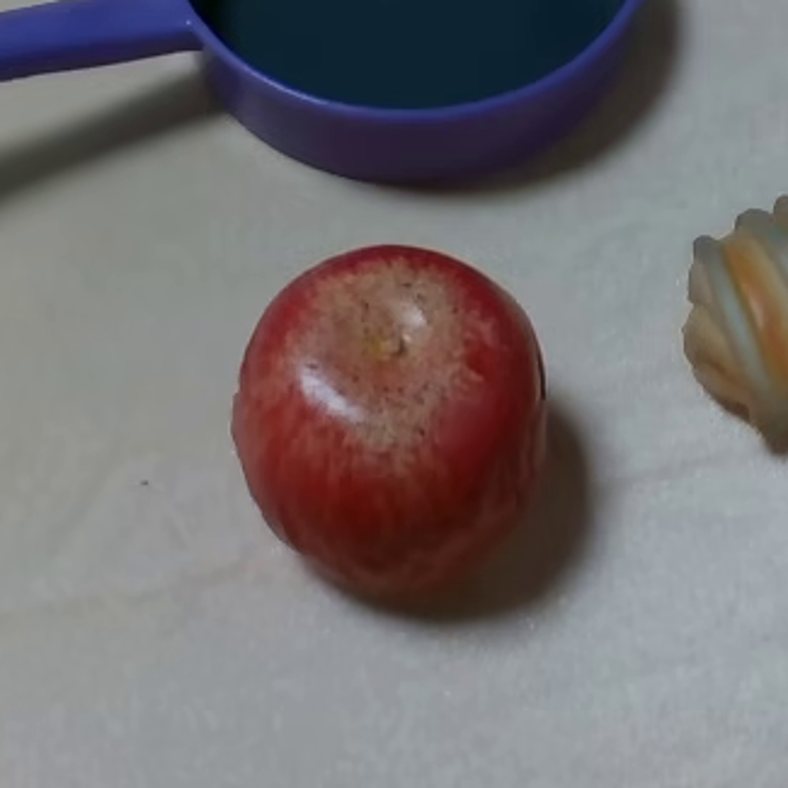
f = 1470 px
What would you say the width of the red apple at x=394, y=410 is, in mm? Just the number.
75

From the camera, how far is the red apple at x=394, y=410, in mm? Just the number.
315

